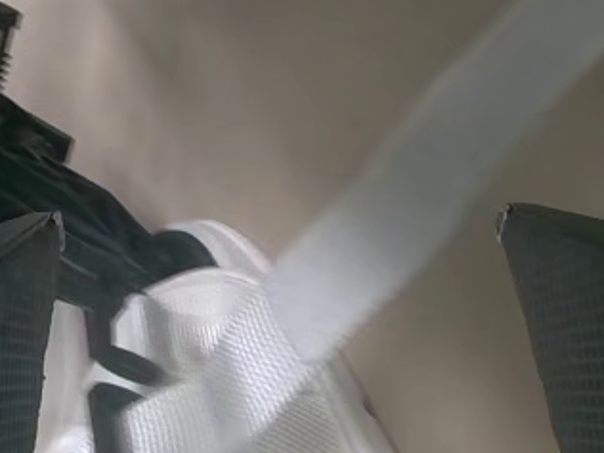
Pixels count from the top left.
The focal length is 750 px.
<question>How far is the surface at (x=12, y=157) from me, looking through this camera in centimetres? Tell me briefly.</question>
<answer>Looks like 22.5 centimeters.</answer>
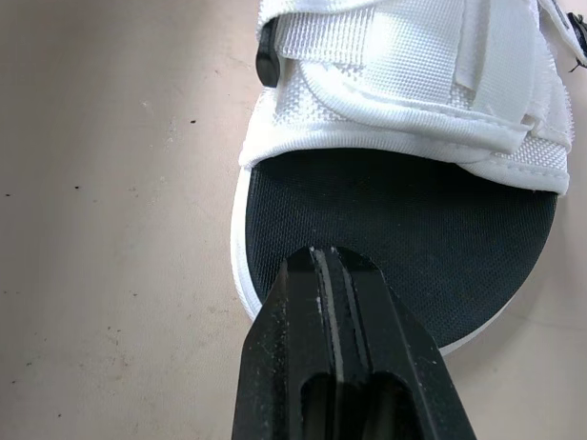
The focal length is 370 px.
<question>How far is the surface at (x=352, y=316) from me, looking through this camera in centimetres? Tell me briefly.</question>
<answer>Looks like 6.3 centimeters.</answer>
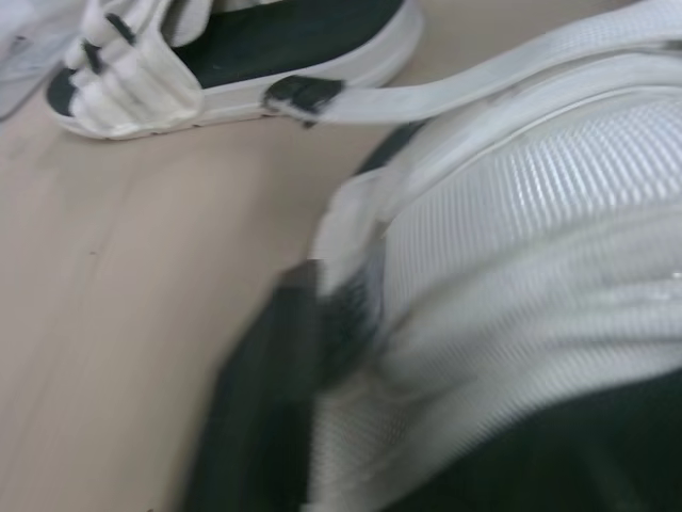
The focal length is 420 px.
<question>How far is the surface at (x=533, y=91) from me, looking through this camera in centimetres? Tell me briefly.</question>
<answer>Looks like 9.0 centimeters.</answer>
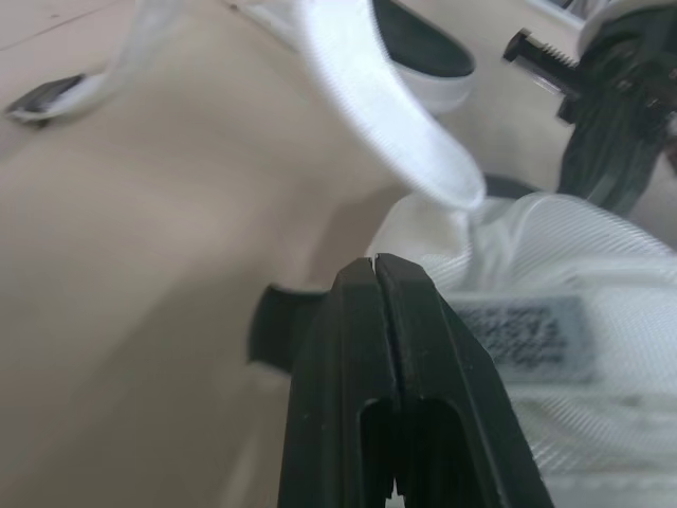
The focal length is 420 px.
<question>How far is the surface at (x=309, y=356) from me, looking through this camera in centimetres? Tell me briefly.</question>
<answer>Looks like 6.5 centimeters.</answer>
